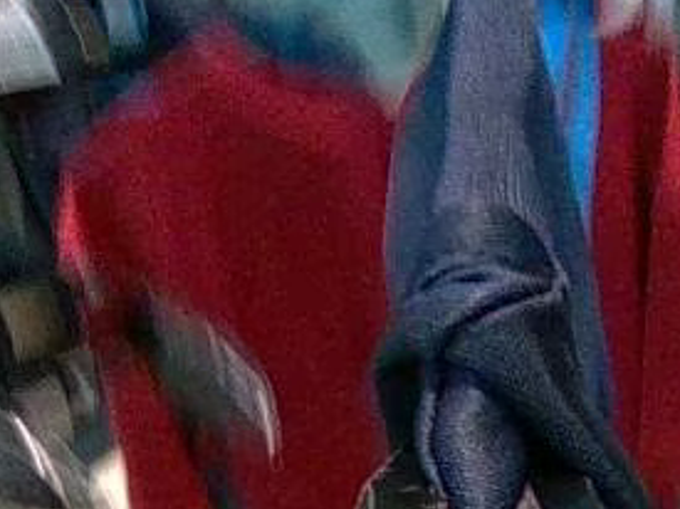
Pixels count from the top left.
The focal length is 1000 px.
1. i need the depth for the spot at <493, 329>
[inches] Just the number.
3.8
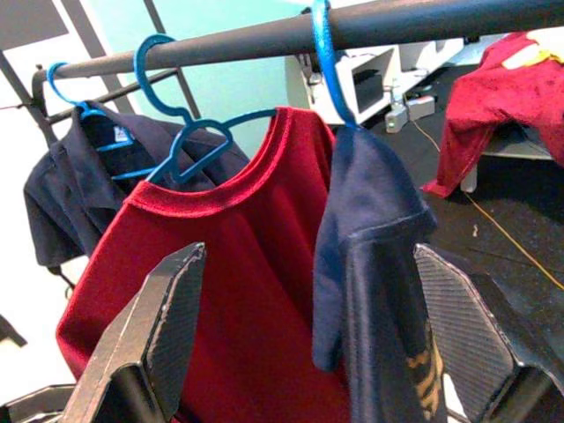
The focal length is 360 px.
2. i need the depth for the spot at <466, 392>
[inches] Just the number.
3.2
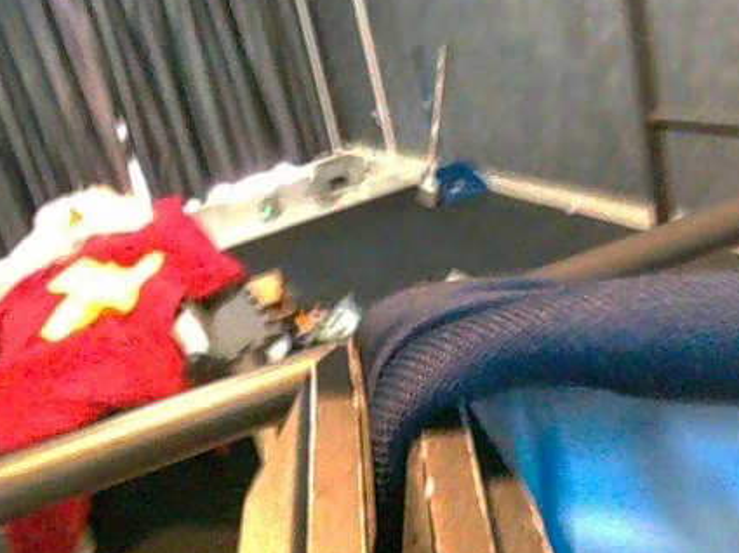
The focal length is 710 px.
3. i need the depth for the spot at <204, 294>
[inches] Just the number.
49.5
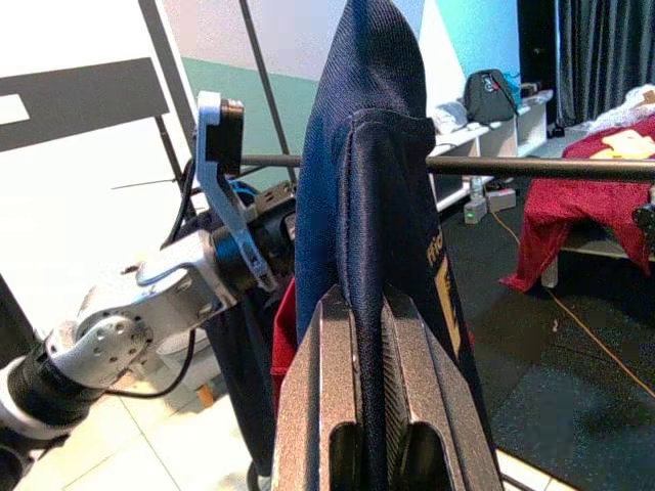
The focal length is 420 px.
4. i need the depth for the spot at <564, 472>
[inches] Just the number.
35.3
